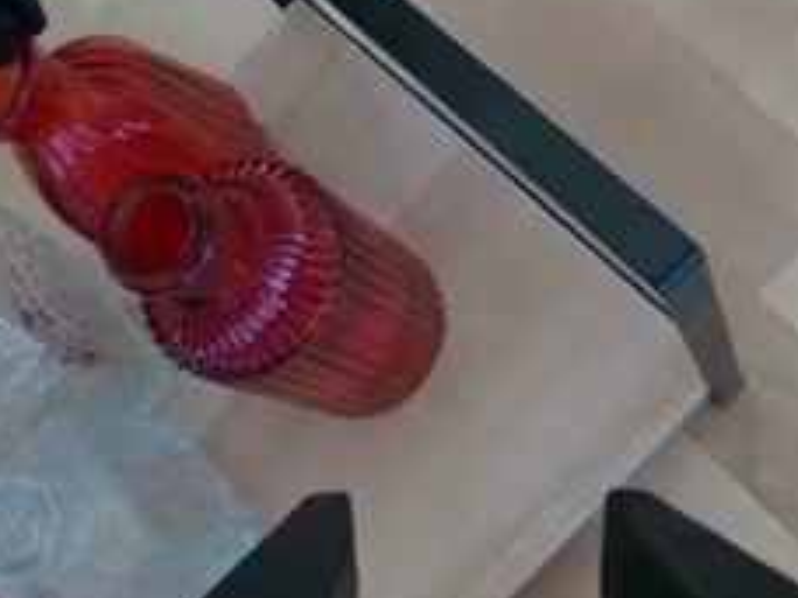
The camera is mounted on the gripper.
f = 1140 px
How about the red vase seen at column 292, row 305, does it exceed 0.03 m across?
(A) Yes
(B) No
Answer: A
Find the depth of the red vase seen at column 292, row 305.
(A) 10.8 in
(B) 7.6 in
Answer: A
